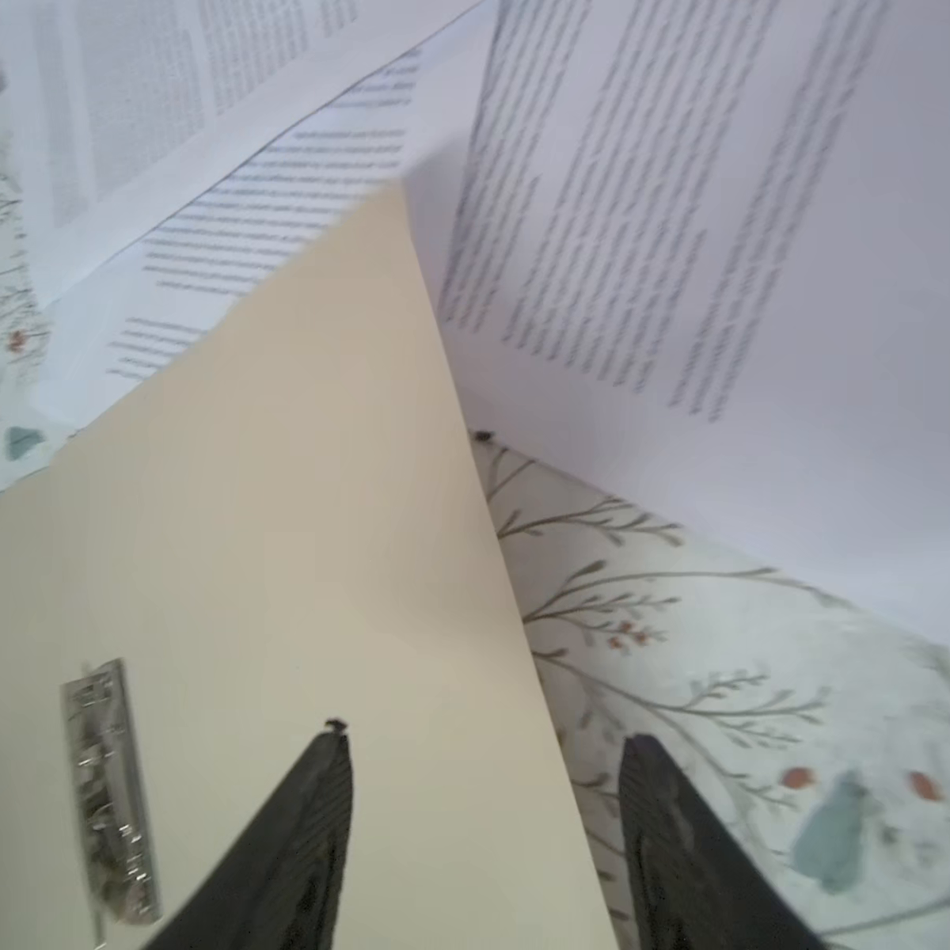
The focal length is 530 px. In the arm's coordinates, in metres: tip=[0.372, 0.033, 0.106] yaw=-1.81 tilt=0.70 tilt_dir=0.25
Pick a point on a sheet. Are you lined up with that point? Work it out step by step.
Sheet: pixel (849, 259)
Going straight down, the gripper lands at: (581, 657)
Offset right in the image ≈ 0.086 m
Offset up in the image ≈ 0.116 m
Image right, in the arm's axes = (cos(yaw), sin(yaw)) = (cos(-1.81), sin(-1.81)) = (-0.237, -0.972)
Image up, in the arm's axes = (-sin(yaw), cos(yaw)) = (0.972, -0.237)
Move = offset right × image right + offset up × image up = 0.086 × (-0.237, -0.972) + 0.116 × (0.972, -0.237) = (0.092, -0.111) m
New position = tip + move = (0.372, 0.033) + (0.092, -0.111) = (0.464, -0.078) m
Distance to move = √(0.092² + (-0.111)²) = 0.144 m
Lined up (within 0.02 m)? 0.144 ≥ 0.02, so no
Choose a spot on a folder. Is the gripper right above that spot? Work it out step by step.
Folder: pixel (252, 545)
Going straight down, the gripper lands at: (581, 657)
Offset right in the image ≈ -0.135 m
Offset up in the image ≈ 0.035 m
Image right, in the arm's axes = (cos(yaw), sin(yaw)) = (cos(-1.81), sin(-1.81)) = (-0.237, -0.972)
Image up, in the arm's axes = (-sin(yaw), cos(yaw)) = (0.972, -0.237)
Move = offset right × image right + offset up × image up = -0.135 × (-0.237, -0.972) + 0.035 × (0.972, -0.237) = (0.066, 0.123) m
New position = tip + move = (0.372, 0.033) + (0.066, 0.123) = (0.438, 0.156) m
Distance to move = √(0.066² + 0.123²) = 0.140 m
Lined up (within 0.02 m)? 0.140 ≥ 0.02, so no
